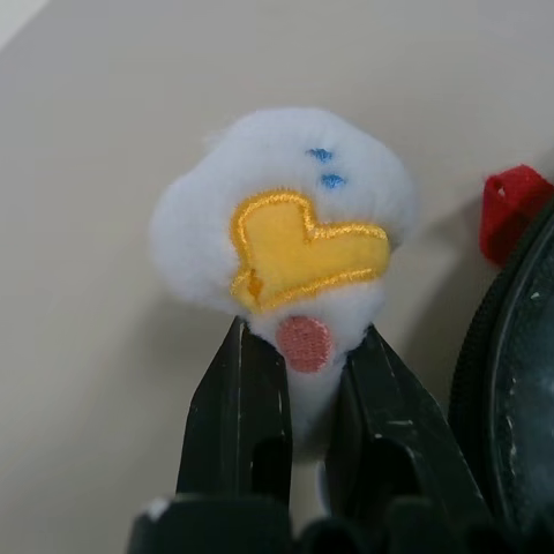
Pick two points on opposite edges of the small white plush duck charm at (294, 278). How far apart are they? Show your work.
Actual size: about 4.3 cm
Opposite edges: (152, 222), (377, 311)
Apparent size = sqrt((377 - 152)^2 + (311 - 222)^2) = 242 px
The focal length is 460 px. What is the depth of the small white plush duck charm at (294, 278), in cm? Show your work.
Depth = focal length * actual size / apparent size = 460 * 4.3 / 242 = 8.2 cm
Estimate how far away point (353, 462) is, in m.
0.07
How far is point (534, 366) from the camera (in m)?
0.09
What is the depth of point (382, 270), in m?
0.08
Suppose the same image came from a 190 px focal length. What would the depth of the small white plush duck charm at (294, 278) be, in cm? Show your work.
Depth = focal length * actual size / apparent size = 190 * 4.3 / 242 = 3.4 cm
